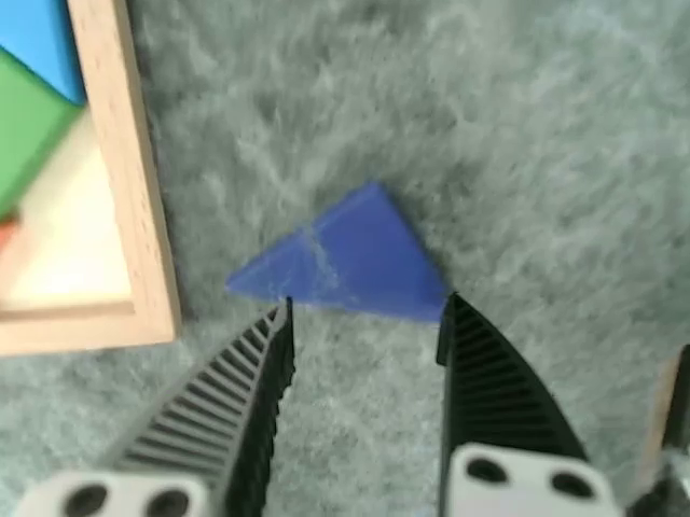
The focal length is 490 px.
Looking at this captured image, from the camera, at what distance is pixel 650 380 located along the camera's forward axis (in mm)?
152

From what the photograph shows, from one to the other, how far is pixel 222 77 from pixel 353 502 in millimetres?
135

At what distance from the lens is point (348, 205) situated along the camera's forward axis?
0.415ft

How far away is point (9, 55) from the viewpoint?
0.107 meters

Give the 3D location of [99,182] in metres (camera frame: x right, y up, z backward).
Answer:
(-0.060, 0.019, -0.121)

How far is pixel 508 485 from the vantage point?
0.071 m

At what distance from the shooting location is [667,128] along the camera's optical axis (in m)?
0.129

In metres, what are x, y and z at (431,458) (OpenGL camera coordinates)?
(0.028, -0.064, -0.156)

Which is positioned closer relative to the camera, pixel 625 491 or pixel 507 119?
pixel 507 119

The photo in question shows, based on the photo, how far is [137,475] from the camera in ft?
0.239

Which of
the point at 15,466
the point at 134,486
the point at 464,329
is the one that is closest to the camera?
the point at 134,486

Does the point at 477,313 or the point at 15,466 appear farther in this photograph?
the point at 15,466

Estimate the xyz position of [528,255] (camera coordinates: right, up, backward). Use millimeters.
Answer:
(52, 1, -137)

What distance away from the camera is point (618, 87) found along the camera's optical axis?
125mm

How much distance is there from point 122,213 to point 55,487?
0.217 ft

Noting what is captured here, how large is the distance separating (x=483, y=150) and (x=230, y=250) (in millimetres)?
72

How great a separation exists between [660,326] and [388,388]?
0.084 metres

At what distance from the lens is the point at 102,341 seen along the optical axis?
128 millimetres

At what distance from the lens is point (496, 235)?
0.443ft

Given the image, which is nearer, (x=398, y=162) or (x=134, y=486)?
(x=134, y=486)

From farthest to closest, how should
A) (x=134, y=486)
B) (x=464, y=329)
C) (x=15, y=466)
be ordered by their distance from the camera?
(x=15, y=466)
(x=464, y=329)
(x=134, y=486)

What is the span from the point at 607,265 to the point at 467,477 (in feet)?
0.308

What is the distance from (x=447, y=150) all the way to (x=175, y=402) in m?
0.088
